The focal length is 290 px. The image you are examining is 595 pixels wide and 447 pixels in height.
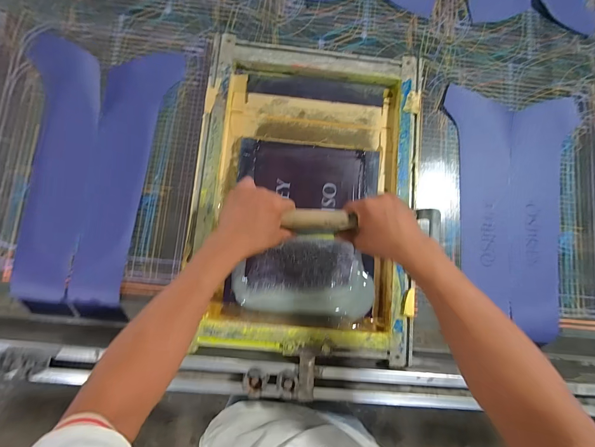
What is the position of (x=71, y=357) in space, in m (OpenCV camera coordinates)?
(-0.370, 0.218, 0.482)

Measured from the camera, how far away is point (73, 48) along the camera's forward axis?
564 mm

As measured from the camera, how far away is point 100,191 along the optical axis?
535 mm

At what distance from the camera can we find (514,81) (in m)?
0.612

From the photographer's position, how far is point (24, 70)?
1.839ft

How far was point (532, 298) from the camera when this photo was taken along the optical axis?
1.780 ft

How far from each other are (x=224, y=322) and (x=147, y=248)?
19.3cm

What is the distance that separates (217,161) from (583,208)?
711 mm

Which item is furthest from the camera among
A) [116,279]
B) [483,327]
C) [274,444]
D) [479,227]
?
[479,227]

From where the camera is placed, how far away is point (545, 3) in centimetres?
62.6

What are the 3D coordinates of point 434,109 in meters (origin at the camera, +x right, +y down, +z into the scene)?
(0.276, -0.227, 0.589)

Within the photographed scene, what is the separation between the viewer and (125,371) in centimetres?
29.5

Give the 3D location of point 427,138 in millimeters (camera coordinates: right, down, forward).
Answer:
(260, -170, 587)

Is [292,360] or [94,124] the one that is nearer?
[292,360]

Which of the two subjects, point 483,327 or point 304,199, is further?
point 304,199

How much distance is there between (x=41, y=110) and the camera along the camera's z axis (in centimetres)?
55.1

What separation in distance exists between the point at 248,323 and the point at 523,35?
80.6 cm

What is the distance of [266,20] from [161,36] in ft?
0.687

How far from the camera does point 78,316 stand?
0.539m

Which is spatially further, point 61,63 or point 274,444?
point 61,63

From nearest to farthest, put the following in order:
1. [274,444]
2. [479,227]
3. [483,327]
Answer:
[483,327] < [274,444] < [479,227]

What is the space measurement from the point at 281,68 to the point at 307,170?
20.3cm

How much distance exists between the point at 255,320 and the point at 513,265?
1.606 ft
